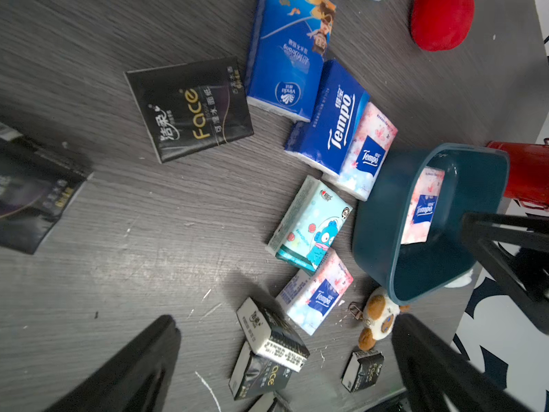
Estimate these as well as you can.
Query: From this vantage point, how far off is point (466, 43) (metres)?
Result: 0.290
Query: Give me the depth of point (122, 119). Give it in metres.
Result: 0.138
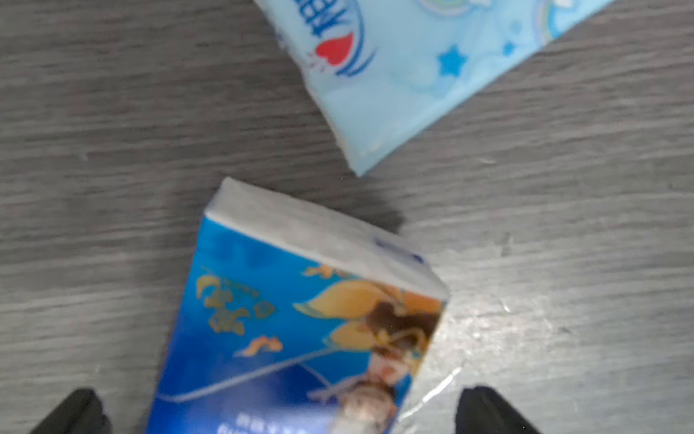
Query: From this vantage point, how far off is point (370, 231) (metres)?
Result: 0.110
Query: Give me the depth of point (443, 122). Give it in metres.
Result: 0.111
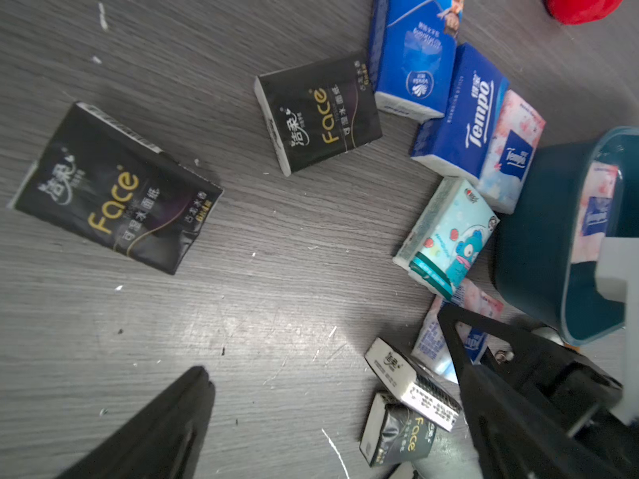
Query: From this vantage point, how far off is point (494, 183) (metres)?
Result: 0.194
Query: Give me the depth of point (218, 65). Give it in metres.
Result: 0.139
